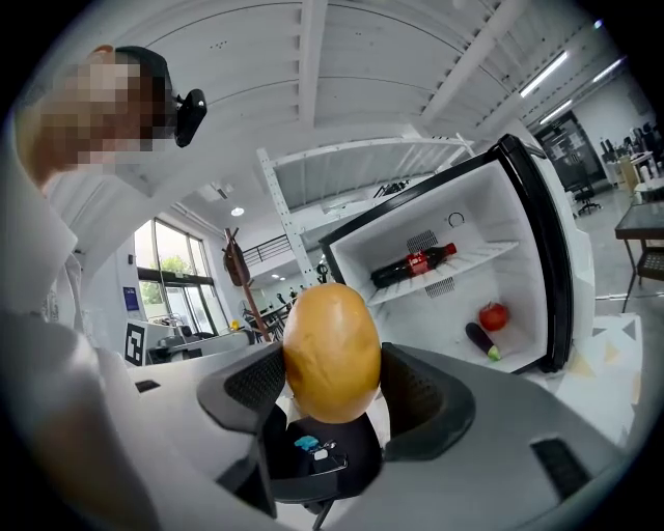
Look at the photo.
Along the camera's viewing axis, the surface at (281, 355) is 8 cm out.
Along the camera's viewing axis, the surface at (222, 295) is 496 cm out.
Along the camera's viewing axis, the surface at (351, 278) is 34 cm out.
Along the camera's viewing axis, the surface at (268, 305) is 593 cm out.
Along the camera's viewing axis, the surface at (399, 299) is 48 cm out.
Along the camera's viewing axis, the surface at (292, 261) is 594 cm out.
